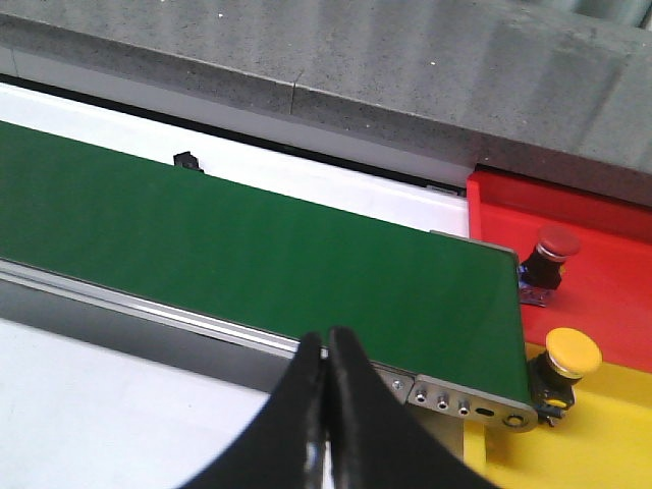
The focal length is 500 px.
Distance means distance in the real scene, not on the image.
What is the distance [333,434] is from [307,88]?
0.504 m

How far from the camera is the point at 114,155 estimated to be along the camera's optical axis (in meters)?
0.447

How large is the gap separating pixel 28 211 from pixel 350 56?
0.419 m

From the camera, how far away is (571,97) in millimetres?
655

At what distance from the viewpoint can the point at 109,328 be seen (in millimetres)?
366

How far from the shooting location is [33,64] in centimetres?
62.6

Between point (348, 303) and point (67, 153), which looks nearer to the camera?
point (348, 303)

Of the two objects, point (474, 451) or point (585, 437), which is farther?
point (585, 437)

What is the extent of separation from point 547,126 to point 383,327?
1.190ft

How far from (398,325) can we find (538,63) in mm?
551

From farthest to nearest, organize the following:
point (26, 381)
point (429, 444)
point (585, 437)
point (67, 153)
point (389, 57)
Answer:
point (389, 57)
point (67, 153)
point (585, 437)
point (26, 381)
point (429, 444)

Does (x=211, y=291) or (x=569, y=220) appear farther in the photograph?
(x=569, y=220)

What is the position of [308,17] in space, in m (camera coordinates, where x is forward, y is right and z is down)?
(0.721, -0.021, -0.307)

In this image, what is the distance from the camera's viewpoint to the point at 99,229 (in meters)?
0.378

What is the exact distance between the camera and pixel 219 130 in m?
0.630

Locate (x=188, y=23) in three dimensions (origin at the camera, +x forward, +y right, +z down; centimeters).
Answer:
(63.3, -16.8, -26.1)

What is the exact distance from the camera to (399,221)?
1.828 ft

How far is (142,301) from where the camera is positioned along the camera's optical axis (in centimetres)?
33.8

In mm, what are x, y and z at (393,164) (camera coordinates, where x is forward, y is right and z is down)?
(608, 86, -83)

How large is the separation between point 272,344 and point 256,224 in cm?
11.1

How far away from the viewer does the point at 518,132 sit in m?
0.553

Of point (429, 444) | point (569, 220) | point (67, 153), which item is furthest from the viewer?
point (569, 220)

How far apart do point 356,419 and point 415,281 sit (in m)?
0.318
